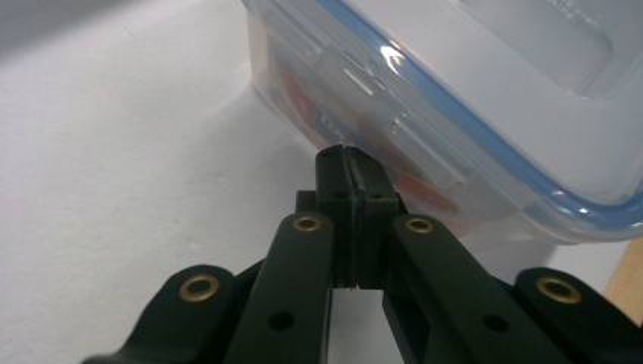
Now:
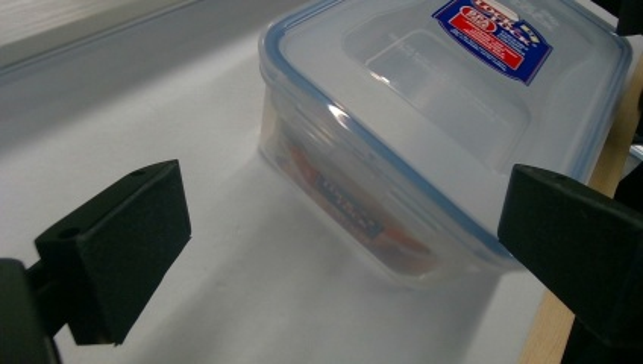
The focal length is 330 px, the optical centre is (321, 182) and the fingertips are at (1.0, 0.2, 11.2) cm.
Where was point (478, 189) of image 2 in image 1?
[541, 117]
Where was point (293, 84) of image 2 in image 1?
out of view
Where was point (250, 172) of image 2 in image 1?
[240, 110]
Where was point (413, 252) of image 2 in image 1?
[435, 211]
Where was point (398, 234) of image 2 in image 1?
[414, 184]
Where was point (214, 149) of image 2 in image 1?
[198, 82]
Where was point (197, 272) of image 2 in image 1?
[166, 224]
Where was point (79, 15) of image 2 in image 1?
out of view
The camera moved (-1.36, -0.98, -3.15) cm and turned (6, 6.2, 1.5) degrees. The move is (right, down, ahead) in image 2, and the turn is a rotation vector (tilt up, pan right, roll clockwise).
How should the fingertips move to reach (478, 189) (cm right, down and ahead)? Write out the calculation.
Same point in image 1: (541, 117)
Lens distortion: small
With the camera's turn undone = (541, 117) rotated by (-6, -6.2, -1.5) degrees = (489, 150)
Disparity in y = 150 - 189 = -39 px
Pixels from centre = 150 - 182 = -32 px
Depth = (focal length * move down - pixels from centre * move ahead) / disparity = (330 * (-0.98) - (-32) * (-3.15)) / (-39) = (-323.4 - 100.8) / (-39) = -424.2 / (-39) = 10.9 cm
Right of the camera = (x - centre x) * depth / focal length = (478 - 321) * 10.9 / 330 = 5.2 cm
Down from the camera = (y - centre y) * depth / focal length = (189 - 182) * 10.9 / 330 = 0.2 cm
Offset = (right, down, depth) - fingertips = (5.2, 0.2, 10.9) - (1.0, 0.2, 11.2) = (4.2, 0.0, -0.3) cm
If I closed now, would that point be between the fingertips? maybe
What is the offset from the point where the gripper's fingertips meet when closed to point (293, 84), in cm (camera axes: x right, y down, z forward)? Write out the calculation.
Same point in image 1: out of view, so can't triangulate
Depth by eye: about 11.7 cm
Right of the camera = (x - centre x) * depth / focal length = (293 - 321) * 11.7 / 330 = -1.0 cm
Down from the camera = (y - centre y) * depth / focal length = (84 - 182) * 11.7 / 330 = -3.5 cm
Offset = (right, down, depth) - fingertips = (-1.0, -3.5, 11.7) - (1.0, 0.2, 11.2) = (-2.0, -3.7, 0.5) cm
If I closed now, would that point be between the fingertips? no
